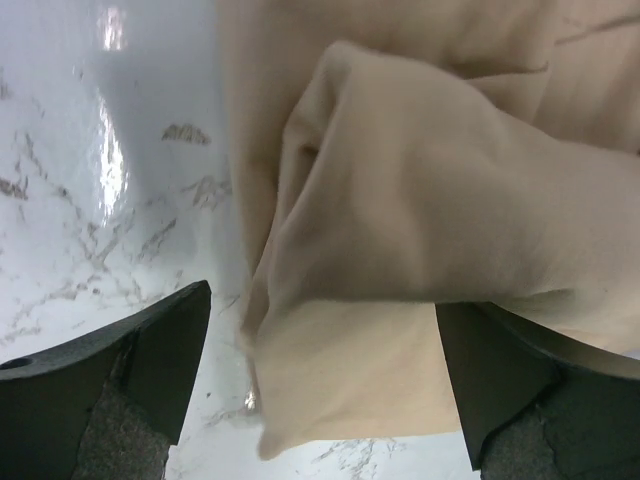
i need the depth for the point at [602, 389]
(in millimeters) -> 60 mm
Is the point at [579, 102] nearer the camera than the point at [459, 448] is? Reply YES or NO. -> YES
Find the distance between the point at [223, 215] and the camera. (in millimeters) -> 157 mm
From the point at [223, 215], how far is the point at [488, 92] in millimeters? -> 112 mm
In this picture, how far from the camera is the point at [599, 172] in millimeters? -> 128 mm
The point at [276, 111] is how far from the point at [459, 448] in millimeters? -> 313 mm
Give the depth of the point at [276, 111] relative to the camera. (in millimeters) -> 133 mm
